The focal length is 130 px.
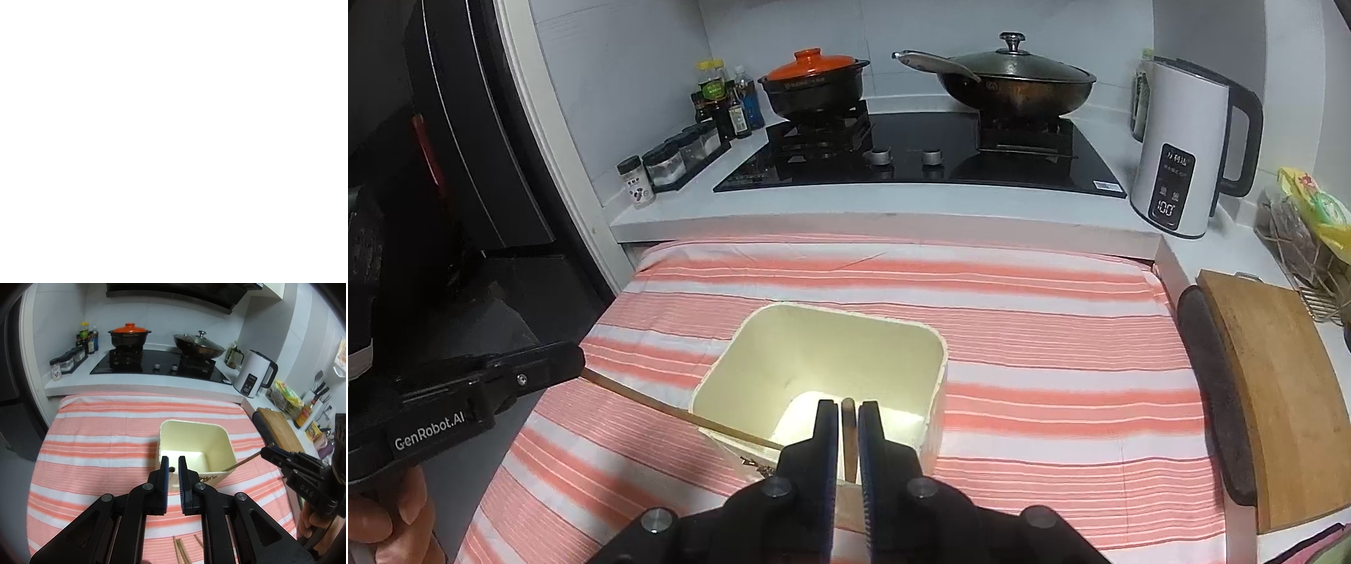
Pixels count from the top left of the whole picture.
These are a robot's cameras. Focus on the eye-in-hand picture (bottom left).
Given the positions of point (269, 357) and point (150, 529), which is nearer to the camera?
point (150, 529)

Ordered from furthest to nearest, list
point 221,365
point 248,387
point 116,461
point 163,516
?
point 221,365 → point 248,387 → point 116,461 → point 163,516

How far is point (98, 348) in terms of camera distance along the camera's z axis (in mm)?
807

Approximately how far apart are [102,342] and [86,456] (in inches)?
36.35

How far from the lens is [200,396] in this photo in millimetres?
584

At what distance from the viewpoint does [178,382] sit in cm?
57.0

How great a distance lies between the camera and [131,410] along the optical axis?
469mm

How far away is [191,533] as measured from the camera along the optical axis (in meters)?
0.23

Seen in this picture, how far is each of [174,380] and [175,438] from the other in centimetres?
33.2

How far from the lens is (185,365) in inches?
28.56

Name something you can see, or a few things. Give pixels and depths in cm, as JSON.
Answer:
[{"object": "bin", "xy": [194, 438], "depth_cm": 34.1}]

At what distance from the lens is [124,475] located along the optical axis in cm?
31.0

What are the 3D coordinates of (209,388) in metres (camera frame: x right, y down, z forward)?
(0.178, -0.176, 0.591)

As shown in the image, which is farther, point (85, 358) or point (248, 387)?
point (85, 358)

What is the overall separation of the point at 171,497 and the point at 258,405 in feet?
2.02

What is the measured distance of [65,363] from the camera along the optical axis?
462mm

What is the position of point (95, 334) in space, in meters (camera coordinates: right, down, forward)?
(-0.542, -0.655, 0.669)

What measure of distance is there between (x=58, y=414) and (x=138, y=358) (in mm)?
509
